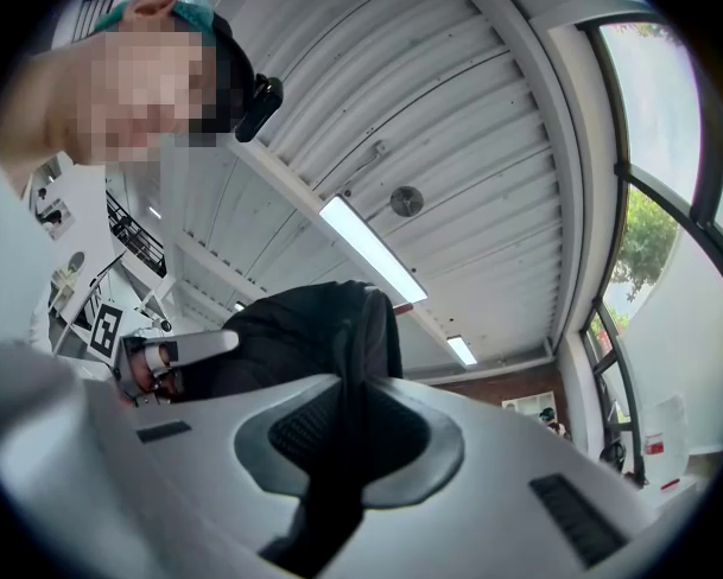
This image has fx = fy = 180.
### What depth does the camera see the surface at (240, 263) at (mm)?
2400mm

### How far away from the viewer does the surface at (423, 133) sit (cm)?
94.7cm

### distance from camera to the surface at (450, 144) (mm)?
960mm

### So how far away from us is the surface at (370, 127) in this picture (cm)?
97.2cm

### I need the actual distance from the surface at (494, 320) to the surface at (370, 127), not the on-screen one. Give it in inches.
113.8in

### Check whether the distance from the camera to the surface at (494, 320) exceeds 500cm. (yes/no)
No

